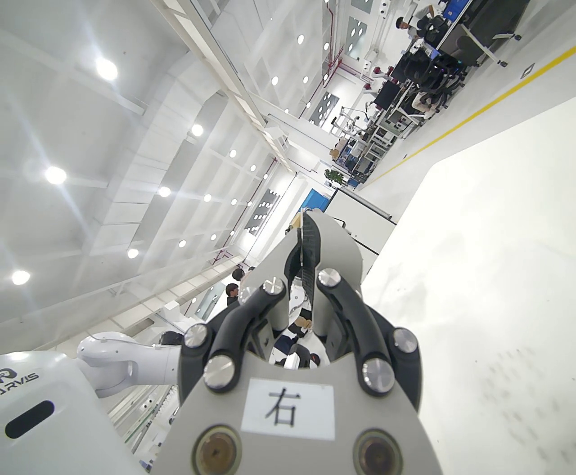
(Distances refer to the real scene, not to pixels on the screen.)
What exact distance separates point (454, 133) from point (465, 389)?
10.824 feet

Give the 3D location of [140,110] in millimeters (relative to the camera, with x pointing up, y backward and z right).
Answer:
(1478, -2526, -1908)

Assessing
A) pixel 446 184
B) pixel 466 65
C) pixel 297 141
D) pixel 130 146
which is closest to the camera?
pixel 446 184

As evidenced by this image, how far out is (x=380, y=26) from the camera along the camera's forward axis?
16.984ft

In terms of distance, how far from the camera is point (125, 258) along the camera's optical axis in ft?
12.050

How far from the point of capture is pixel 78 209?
253.6 cm

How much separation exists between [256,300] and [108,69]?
10.495 feet

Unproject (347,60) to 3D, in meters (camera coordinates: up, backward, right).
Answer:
(4.957, -6.142, 1.596)

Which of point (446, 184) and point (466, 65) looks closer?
point (446, 184)

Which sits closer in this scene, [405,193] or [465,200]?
[465,200]

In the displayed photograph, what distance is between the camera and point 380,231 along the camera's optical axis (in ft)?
7.474

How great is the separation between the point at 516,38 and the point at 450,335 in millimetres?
3644

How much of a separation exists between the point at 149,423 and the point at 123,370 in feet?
18.019

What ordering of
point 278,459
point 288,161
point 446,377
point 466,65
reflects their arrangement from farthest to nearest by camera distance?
1. point 288,161
2. point 466,65
3. point 446,377
4. point 278,459

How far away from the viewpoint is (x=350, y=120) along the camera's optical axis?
5945 millimetres

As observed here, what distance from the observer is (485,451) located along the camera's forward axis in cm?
15.3

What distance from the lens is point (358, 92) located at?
6.209m

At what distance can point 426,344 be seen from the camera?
0.290 meters

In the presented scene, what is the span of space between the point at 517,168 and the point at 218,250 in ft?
22.549

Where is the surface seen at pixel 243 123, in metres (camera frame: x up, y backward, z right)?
(2.303, -4.611, -1.081)

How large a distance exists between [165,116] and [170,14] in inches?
45.26

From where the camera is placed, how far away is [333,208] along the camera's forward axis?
2319 mm

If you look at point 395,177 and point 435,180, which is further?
point 395,177
